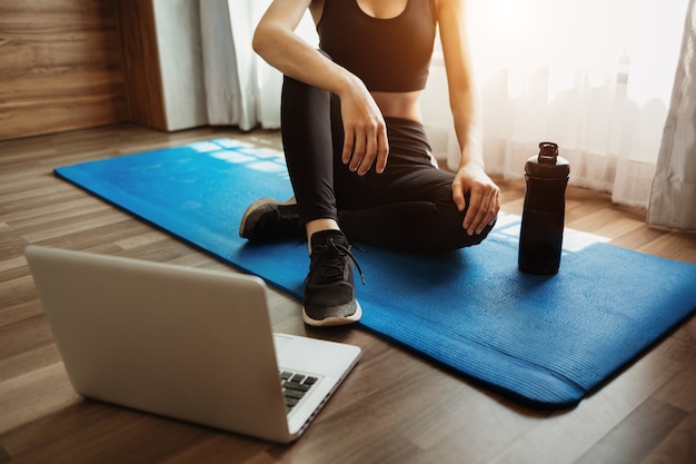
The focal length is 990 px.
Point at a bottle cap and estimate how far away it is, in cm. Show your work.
Location: (548, 163)
Endpoints: (527, 160), (569, 166)
Apparent span = sqrt((569 - 527)**2 + (166 - 160)**2) = 42 px
Actual span ~ 7.3 cm
Distance = focal length * actual span / apparent span = 990 * 7.3 / 42 = 172.1 cm
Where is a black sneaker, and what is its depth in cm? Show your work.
Location: (330, 282)
Endpoints: (330, 230), (330, 325)
Apparent span = 325 - 230 = 95 px
Actual span ~ 15.4 cm
Distance = focal length * actual span / apparent span = 990 * 15.4 / 95 = 160.5 cm
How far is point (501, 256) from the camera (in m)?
1.851
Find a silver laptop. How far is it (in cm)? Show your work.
Location: (182, 342)
Endpoints: (39, 292), (329, 395)
Apparent span = sqrt((329 - 39)**2 + (395 - 292)**2) = 308 px
Actual span ~ 40.4 cm
Distance = focal length * actual span / apparent span = 990 * 40.4 / 308 = 129.9 cm
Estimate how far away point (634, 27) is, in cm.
214.9
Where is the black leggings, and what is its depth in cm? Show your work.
Location: (373, 194)
Endpoints: (281, 118), (468, 245)
Apparent span = sqrt((468 - 281)**2 + (245 - 118)**2) = 226 px
Actual span ~ 41.4 cm
Distance = focal length * actual span / apparent span = 990 * 41.4 / 226 = 181.4 cm
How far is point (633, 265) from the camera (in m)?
1.800
